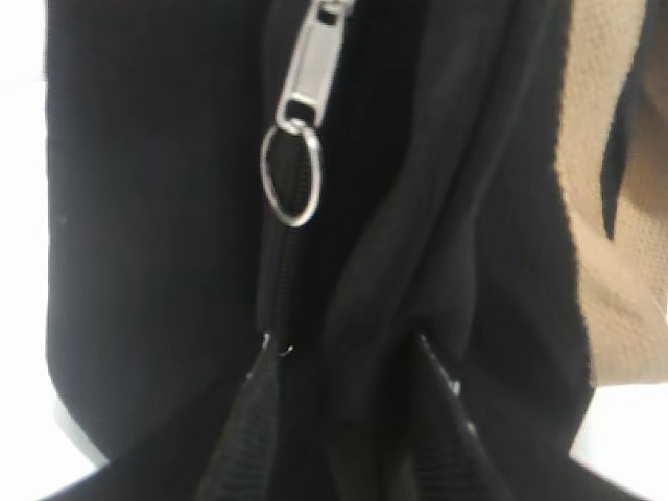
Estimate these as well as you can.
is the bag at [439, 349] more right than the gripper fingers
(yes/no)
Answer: Yes
